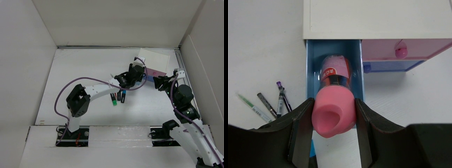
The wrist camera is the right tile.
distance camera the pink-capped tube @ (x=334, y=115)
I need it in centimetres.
12.4

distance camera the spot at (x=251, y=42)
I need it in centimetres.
33.4

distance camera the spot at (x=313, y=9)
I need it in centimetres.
18.5

